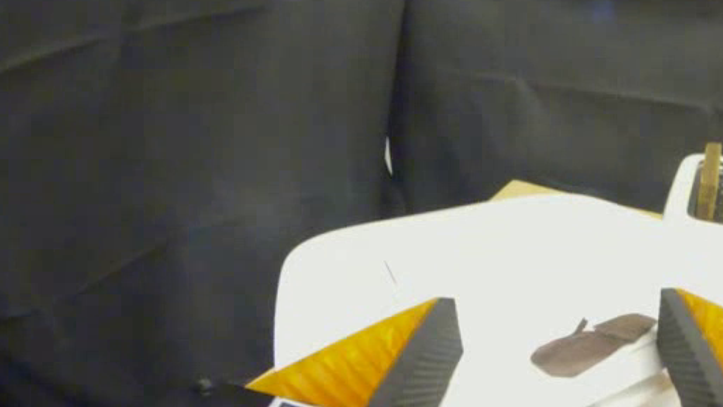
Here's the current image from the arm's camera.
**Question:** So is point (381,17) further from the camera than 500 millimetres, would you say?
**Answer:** yes

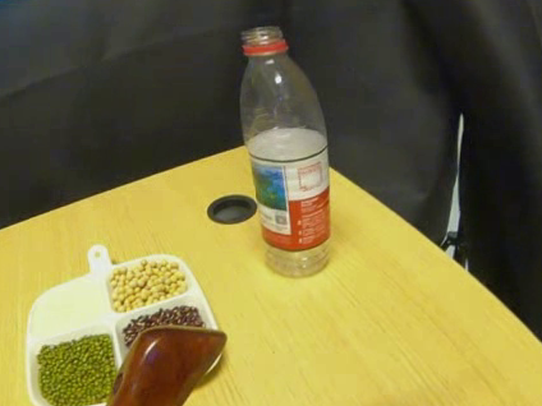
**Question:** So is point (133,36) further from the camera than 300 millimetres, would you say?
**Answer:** yes

